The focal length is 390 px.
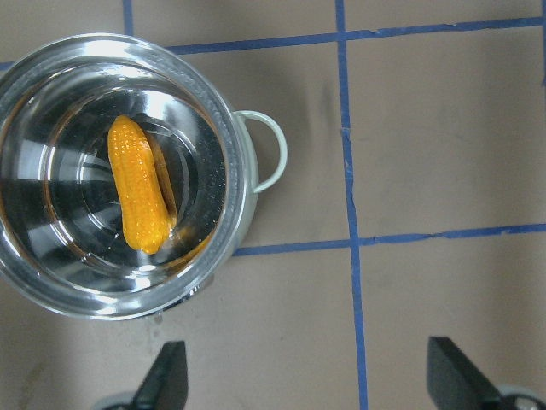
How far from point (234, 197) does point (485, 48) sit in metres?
0.340

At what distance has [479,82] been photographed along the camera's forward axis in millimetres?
446

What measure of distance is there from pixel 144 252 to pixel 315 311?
0.206m

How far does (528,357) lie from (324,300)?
0.831 feet

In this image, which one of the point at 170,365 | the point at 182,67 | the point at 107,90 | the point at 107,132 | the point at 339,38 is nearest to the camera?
the point at 170,365

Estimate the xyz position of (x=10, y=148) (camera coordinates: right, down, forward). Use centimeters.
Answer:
(-23.9, -4.8, 35.0)

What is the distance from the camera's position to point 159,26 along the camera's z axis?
1.458 ft

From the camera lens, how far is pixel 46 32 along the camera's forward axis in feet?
1.462

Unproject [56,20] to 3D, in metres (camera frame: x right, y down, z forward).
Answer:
(-0.251, -0.207, 0.445)

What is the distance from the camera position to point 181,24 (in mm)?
444

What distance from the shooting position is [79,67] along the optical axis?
1.103 ft

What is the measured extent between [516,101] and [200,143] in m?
0.358

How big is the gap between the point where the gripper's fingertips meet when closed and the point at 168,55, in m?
0.262

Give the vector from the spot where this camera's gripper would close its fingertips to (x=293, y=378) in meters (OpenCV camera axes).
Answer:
(0.007, 0.150, 0.310)

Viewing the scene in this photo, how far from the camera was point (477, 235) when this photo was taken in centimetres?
45.8

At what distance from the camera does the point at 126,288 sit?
1.170 ft

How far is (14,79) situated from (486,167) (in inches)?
18.91

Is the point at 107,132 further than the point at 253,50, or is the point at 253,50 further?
the point at 253,50

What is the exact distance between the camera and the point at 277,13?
0.443 m

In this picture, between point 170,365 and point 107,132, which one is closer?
point 170,365

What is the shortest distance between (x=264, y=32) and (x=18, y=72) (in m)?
0.248

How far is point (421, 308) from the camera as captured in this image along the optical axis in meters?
0.463

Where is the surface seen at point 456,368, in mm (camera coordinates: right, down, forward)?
(55, 51, 122)

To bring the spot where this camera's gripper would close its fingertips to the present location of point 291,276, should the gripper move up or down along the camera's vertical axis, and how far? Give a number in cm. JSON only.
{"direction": "down", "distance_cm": 2.7}

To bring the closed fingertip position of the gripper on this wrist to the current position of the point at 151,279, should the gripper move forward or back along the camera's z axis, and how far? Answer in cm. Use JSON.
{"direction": "forward", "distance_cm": 20.4}

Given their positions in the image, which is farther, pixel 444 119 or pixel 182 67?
pixel 444 119

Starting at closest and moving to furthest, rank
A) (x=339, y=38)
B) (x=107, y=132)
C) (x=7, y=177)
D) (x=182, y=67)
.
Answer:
1. (x=182, y=67)
2. (x=7, y=177)
3. (x=107, y=132)
4. (x=339, y=38)
